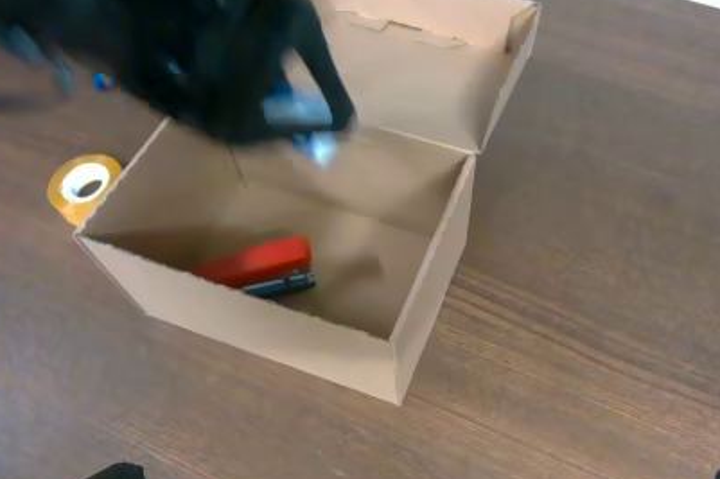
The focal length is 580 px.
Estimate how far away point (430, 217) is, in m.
0.42
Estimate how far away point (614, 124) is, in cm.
50.0
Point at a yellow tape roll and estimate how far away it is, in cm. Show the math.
Pixel: (83, 182)
Opposite edges: (59, 210), (105, 156)
Size in the image = sqrt((105 - 59)^2 + (210 - 156)^2) = 71 px
Real size ≈ 5.4 cm
Distance = focal length * real size / size in the image = 580 * 5.4 / 71 = 44.1 cm
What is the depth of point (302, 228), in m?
0.45
